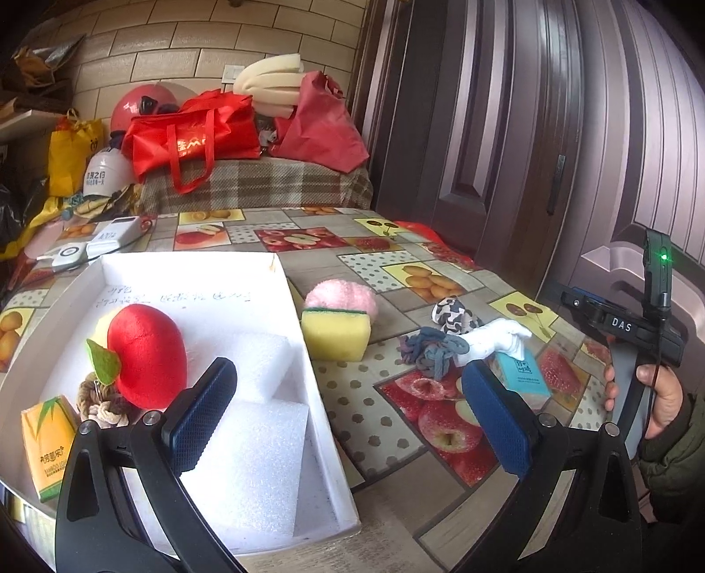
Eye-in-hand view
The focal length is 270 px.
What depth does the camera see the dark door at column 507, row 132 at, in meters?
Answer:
around 0.62 meters
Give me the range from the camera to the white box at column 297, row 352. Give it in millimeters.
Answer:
around 190 millimeters
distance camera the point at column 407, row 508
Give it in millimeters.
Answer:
around 125 millimeters
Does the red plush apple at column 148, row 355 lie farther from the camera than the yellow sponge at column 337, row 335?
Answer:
no
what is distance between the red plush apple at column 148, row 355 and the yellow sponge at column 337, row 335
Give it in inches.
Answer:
around 6 inches
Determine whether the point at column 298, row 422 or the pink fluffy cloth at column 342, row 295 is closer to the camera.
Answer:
the point at column 298, row 422
